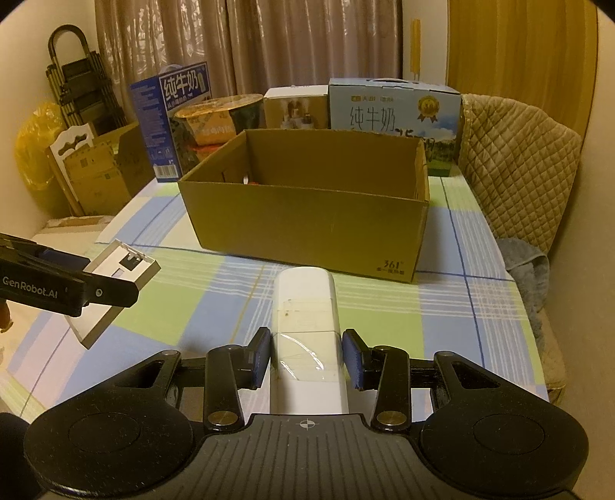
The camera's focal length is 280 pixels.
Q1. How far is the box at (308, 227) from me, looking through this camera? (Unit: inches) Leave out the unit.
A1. 14.1

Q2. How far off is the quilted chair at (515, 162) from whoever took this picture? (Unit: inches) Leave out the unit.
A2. 22.6

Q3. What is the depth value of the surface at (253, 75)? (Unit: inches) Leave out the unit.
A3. 50.2

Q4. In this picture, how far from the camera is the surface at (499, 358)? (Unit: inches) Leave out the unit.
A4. 10.8

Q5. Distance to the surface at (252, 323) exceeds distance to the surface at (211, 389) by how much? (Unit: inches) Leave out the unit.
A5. 11.1

